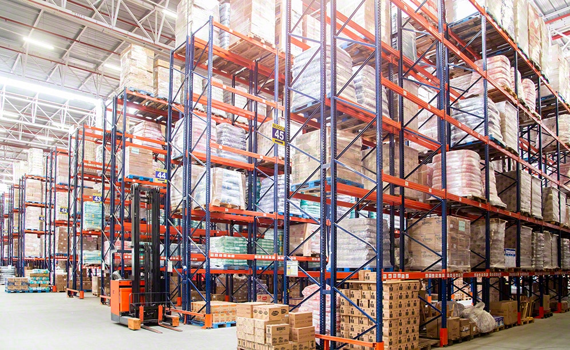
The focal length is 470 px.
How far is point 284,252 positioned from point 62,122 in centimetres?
2206

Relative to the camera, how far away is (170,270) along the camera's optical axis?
1053cm

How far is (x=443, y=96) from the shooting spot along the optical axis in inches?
380

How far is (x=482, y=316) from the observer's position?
9.82m

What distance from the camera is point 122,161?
13.6 meters

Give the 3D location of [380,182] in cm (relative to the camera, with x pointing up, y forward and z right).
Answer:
(-11, 696, 141)

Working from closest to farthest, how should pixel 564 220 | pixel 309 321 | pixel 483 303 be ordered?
pixel 309 321 < pixel 483 303 < pixel 564 220

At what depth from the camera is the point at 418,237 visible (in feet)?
30.6

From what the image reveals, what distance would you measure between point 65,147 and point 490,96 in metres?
32.2

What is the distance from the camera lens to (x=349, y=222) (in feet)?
27.1

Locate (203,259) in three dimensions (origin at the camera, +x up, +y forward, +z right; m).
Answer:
(-2.00, 11.16, -1.93)

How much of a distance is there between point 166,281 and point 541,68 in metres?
12.7

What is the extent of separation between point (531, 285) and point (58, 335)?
13648 mm

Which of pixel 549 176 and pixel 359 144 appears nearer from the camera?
pixel 359 144

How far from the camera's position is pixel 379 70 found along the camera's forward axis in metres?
7.20

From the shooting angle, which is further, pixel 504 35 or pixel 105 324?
pixel 504 35

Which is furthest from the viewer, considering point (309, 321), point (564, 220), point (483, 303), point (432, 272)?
point (564, 220)

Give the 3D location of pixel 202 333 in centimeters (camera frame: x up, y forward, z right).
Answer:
(-308, 917, -160)

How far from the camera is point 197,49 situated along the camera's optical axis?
1195 cm

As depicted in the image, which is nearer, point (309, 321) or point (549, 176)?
point (309, 321)

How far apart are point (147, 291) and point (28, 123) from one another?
18.7 m

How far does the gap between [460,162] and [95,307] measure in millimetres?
10706

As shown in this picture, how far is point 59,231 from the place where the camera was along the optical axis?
19.6 m
